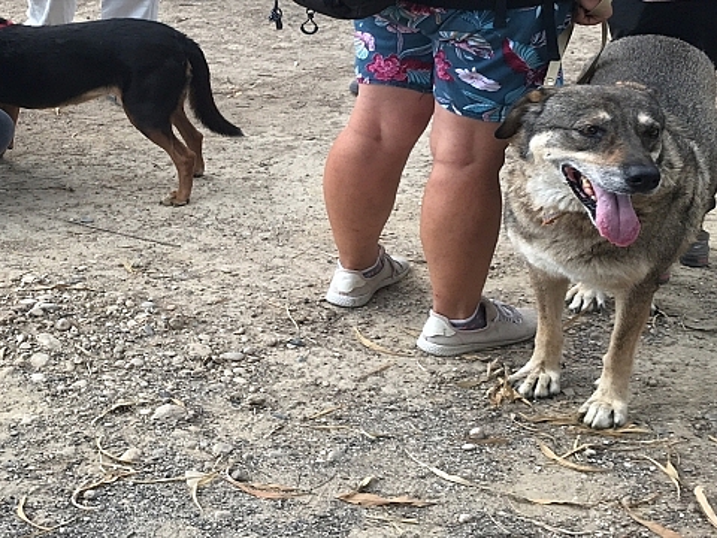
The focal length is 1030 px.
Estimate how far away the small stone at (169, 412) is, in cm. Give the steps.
Edges: (150, 416), (188, 413)
Actual size ~ 10.4 cm
Apparent size = sqrt((188 - 150)**2 + (416 - 413)**2) = 38 px
Distance = focal length * actual size / apparent size = 1030 * 10.4 / 38 = 281.9 cm
